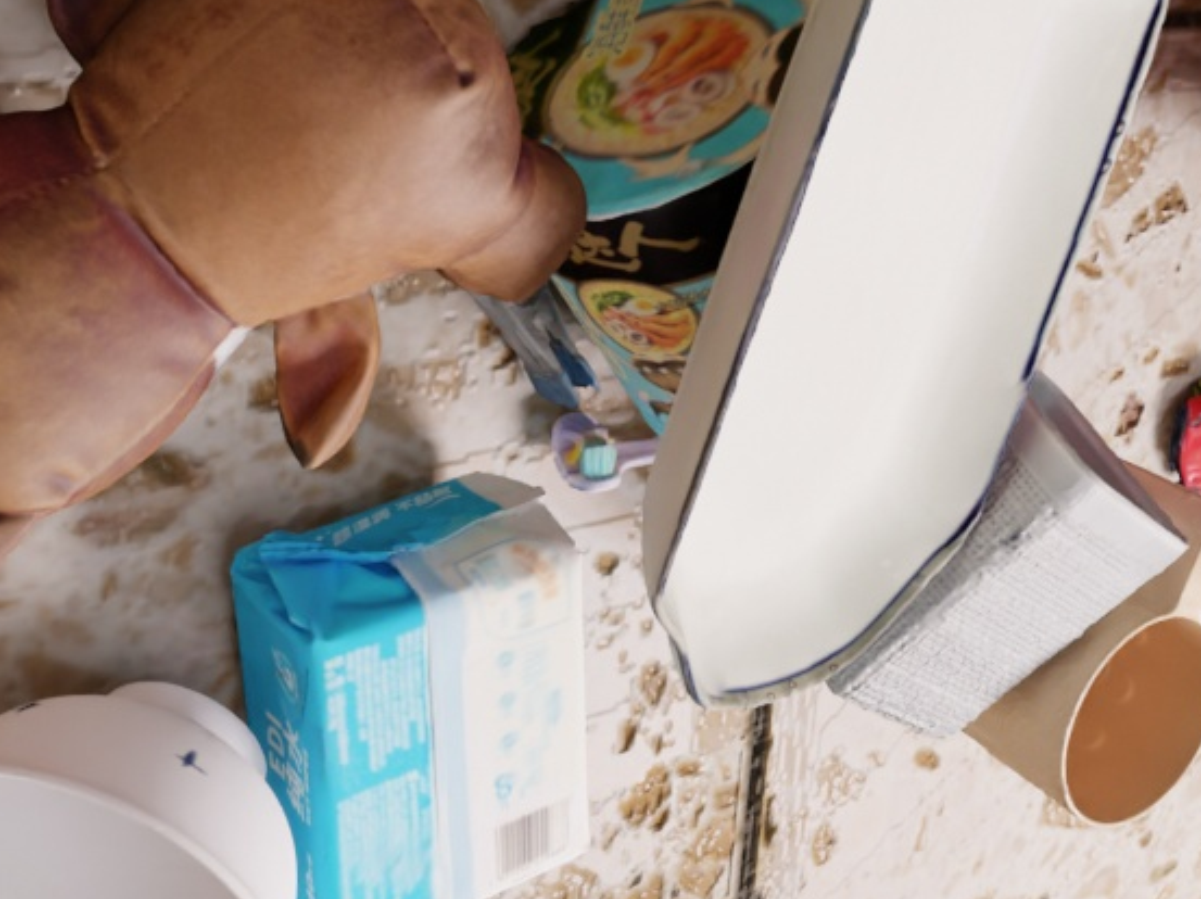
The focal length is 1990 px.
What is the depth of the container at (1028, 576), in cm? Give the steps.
Opposite edges: (1075, 406), (869, 712)
Actual size ≈ 12.7 cm
Size in pixels = √((1075 - 869)² + (712 - 406)²) = 369 px
Depth = focal length × actual size / size in pixels = 1990 × 12.7 / 369 = 68.5 cm
